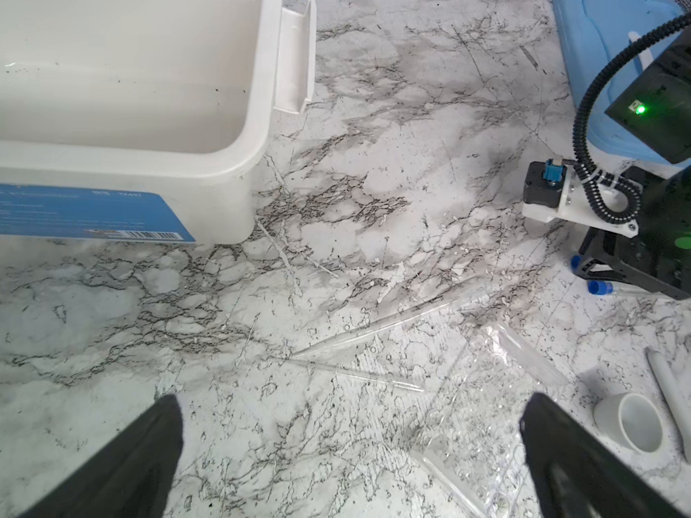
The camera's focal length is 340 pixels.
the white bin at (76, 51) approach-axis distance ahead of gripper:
340 mm
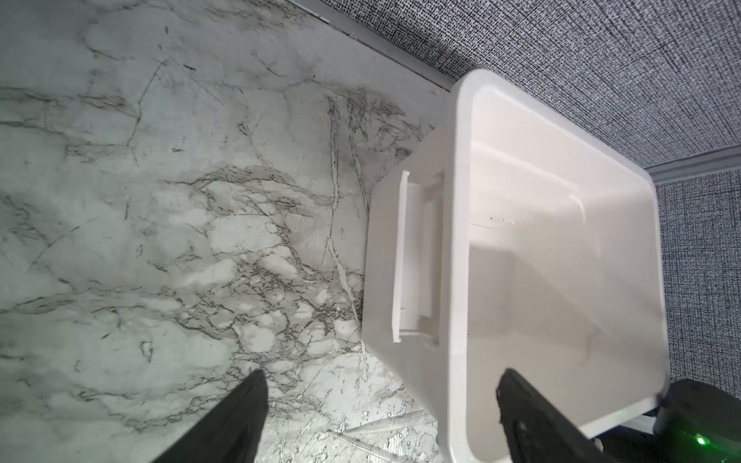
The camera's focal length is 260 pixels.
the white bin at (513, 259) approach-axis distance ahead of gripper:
288 mm
